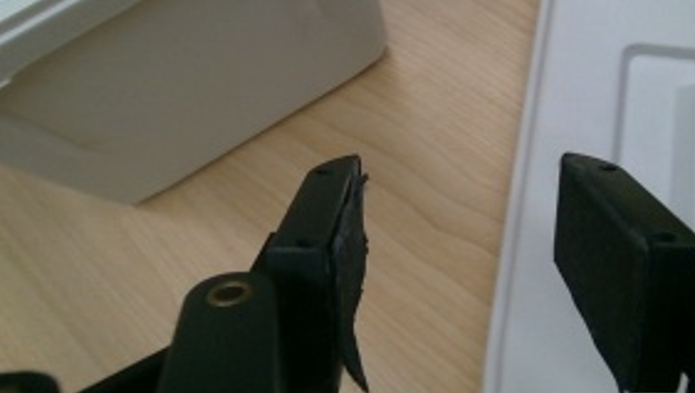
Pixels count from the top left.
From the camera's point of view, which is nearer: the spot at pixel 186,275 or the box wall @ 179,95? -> box wall @ 179,95
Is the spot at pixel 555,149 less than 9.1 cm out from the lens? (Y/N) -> N
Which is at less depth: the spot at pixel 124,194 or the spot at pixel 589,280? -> spot at pixel 589,280
